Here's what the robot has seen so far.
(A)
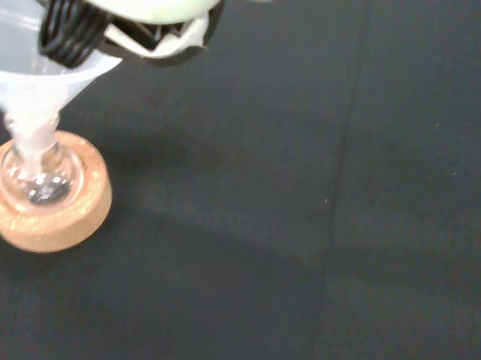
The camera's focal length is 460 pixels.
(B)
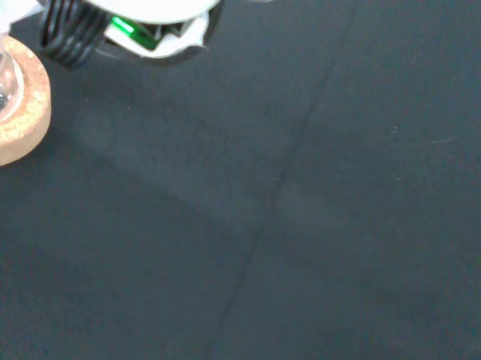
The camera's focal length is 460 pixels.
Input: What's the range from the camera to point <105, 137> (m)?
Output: Roughly 0.314 m from the viewpoint.
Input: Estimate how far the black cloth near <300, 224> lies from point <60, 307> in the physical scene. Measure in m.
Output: They're about 0.174 m apart.
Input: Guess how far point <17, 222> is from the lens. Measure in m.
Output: Maybe 0.278 m.
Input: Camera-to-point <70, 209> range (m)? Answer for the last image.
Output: 0.291 m from the camera.
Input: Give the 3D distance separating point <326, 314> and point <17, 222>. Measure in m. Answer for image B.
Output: Looks like 0.214 m.
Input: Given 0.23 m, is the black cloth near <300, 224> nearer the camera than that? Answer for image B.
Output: No.
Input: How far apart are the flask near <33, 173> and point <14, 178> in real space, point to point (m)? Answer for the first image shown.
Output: Roughly 0.012 m in a straight line.
